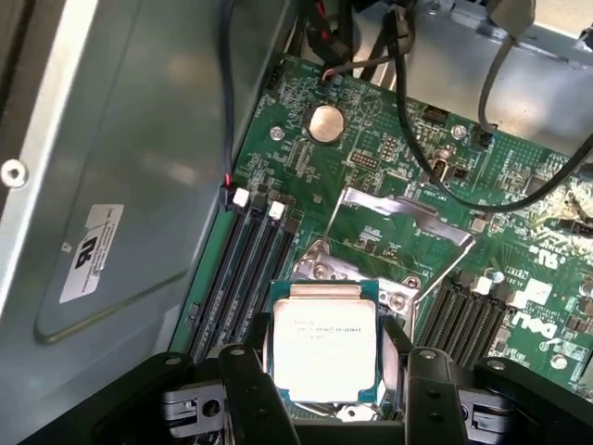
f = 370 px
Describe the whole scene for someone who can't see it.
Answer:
A black two-fingered gripper holds a square computer processor above a green circuit board inside a metal case. The board has dark memory slots on both sides of an open metal frame, and black cables run across the top. A white label is stuck to the grey metal panel on the left.
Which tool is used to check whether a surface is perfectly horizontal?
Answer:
A spirit level
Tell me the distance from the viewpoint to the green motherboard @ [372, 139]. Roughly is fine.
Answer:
205 mm from the camera.
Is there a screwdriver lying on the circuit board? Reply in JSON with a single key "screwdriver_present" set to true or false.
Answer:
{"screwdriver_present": false}
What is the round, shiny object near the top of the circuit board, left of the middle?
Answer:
It is a coin cell battery.
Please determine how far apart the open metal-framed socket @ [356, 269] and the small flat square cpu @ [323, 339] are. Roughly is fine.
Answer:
67 mm or so.
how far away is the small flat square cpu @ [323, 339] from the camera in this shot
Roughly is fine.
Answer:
Maybe 136 mm.
